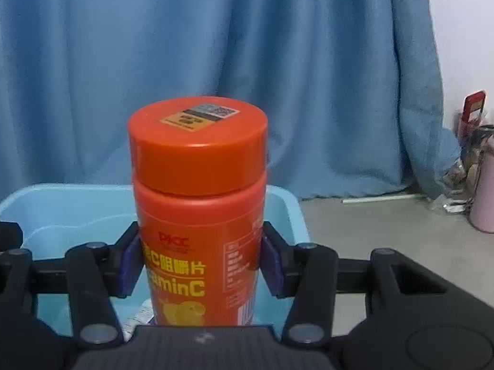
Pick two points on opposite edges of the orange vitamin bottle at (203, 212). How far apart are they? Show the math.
Physical size ≈ 3.8 cm
Endpoints: (137, 212), (263, 212)
Apparent size = 263 - 137 = 126 px
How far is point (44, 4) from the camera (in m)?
0.625
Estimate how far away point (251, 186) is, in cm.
9.8
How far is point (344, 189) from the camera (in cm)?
67.5
